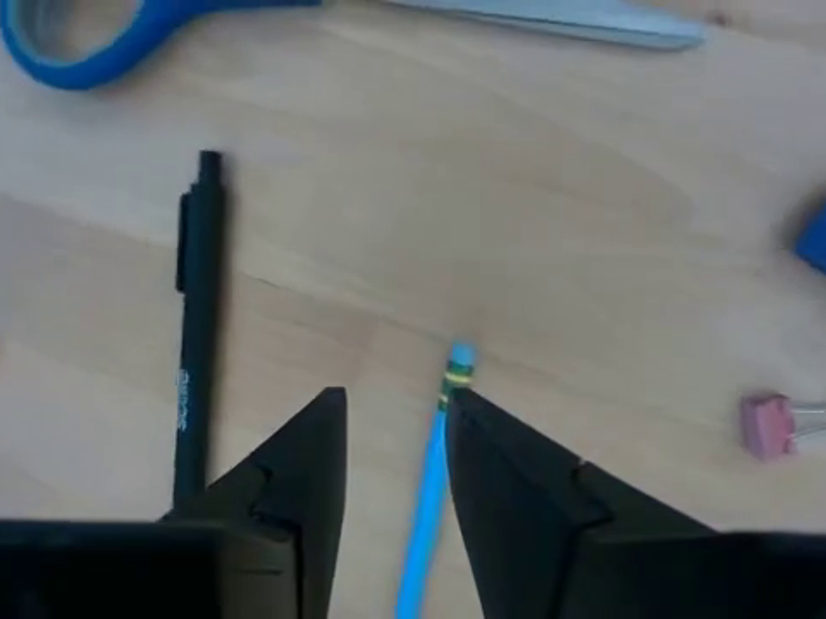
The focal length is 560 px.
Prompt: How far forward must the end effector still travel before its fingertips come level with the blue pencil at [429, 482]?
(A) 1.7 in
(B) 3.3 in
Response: (A) 1.7 in

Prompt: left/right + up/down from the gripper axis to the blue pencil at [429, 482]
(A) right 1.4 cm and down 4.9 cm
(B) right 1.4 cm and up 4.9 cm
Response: (A) right 1.4 cm and down 4.9 cm

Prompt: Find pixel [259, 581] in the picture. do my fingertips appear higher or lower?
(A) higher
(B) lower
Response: (A) higher

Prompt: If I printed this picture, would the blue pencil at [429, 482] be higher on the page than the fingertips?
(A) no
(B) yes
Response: (A) no

